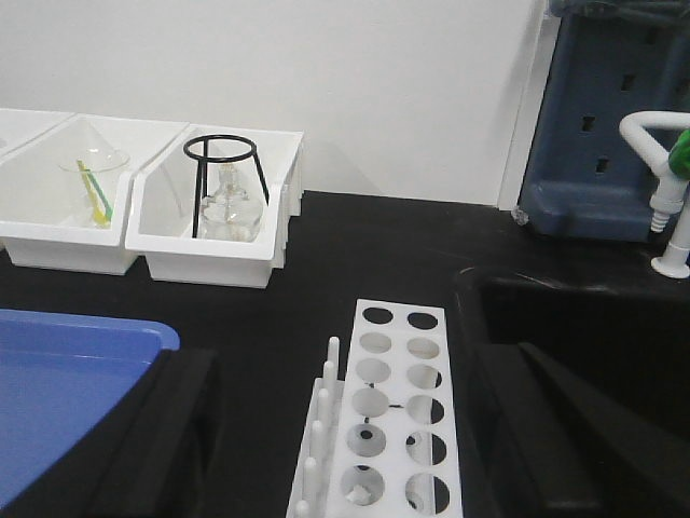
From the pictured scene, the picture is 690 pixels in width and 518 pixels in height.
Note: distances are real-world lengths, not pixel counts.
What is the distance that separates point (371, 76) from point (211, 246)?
34.5cm

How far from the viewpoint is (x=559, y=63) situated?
682 mm

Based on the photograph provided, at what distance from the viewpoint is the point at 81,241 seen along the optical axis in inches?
22.00

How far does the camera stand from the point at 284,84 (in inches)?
29.57

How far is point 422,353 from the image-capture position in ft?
1.244

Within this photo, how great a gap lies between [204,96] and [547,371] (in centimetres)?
75.2

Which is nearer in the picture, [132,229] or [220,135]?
[132,229]

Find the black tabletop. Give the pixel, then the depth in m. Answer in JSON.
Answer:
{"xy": [356, 248], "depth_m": 0.682}

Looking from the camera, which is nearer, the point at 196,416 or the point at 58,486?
the point at 58,486

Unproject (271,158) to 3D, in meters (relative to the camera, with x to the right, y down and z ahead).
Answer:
(-0.099, -0.117, 0.722)

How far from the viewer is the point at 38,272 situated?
23.66 inches

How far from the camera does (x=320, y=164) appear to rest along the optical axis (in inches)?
31.77

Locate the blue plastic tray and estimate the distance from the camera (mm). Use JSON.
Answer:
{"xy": [65, 378], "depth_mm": 464}

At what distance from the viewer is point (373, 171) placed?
0.805 metres

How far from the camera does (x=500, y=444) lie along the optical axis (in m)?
0.092

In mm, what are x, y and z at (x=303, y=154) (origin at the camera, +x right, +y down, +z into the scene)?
(-58, -127, 760)

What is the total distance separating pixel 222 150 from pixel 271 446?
0.361 metres

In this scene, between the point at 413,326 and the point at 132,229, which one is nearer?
the point at 413,326

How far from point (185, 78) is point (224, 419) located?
1.679ft
